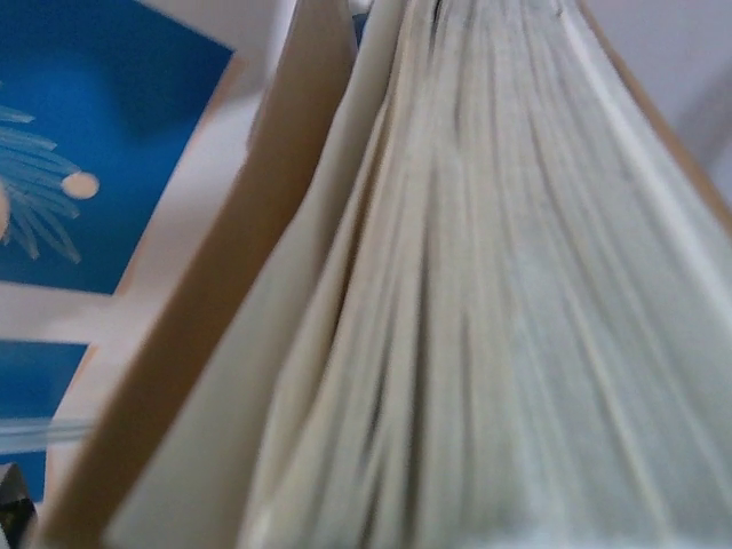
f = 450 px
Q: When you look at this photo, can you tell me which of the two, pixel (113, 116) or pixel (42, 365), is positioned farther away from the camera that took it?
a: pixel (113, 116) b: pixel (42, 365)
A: b
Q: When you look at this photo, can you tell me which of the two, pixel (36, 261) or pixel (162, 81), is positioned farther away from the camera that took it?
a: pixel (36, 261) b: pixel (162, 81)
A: a
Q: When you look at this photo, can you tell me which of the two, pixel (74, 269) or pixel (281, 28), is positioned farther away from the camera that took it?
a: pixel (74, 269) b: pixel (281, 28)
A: a
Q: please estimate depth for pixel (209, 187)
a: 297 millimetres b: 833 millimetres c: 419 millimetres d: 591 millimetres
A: d
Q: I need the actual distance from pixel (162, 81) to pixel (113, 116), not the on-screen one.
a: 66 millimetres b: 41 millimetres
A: a
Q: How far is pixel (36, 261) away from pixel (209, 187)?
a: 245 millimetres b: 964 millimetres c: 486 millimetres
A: a
